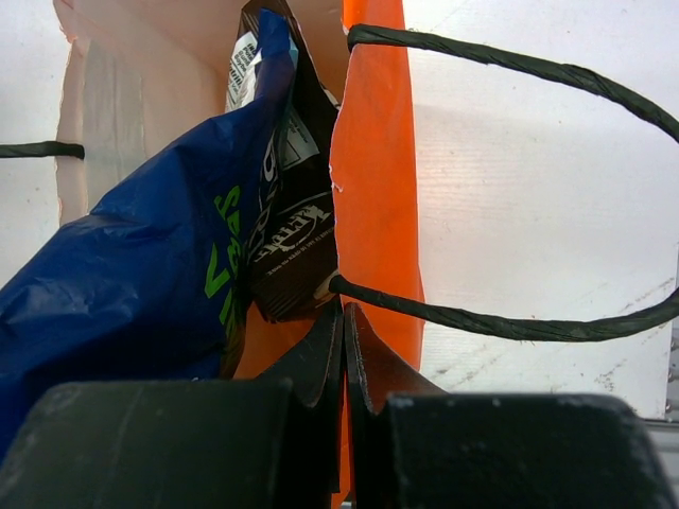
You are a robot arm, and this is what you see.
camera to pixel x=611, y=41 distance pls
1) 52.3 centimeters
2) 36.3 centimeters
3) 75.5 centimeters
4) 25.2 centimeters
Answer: 2
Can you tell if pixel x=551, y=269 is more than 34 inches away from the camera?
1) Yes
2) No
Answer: 2
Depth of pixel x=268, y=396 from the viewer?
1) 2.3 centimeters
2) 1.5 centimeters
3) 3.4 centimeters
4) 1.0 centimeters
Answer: 3
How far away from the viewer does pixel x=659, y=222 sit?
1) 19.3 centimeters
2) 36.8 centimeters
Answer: 2
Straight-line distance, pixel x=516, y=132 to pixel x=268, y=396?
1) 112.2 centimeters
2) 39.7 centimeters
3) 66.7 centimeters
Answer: 2
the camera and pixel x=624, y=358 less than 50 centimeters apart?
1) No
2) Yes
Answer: 2
